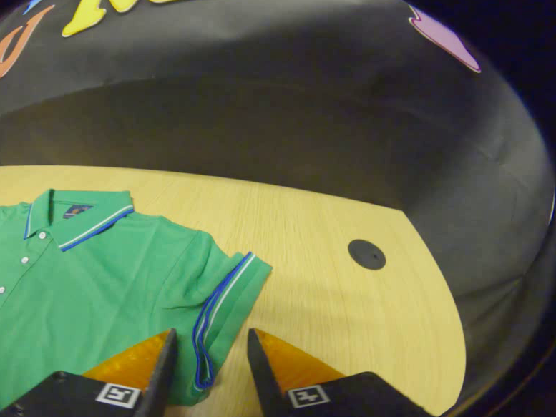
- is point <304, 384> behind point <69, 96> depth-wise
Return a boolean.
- false
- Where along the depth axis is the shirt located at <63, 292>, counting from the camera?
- About 0.116 metres from the camera.
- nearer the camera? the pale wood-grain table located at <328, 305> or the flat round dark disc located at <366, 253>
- I'd say the pale wood-grain table.
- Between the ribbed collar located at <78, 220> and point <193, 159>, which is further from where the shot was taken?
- Looks like point <193, 159>.
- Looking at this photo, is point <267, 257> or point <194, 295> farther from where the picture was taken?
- I think point <267, 257>.
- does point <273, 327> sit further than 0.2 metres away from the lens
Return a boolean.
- false
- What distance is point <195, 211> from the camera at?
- Roughly 0.254 metres from the viewpoint.
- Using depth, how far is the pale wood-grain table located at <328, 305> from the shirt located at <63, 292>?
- Close to 0.233 metres.
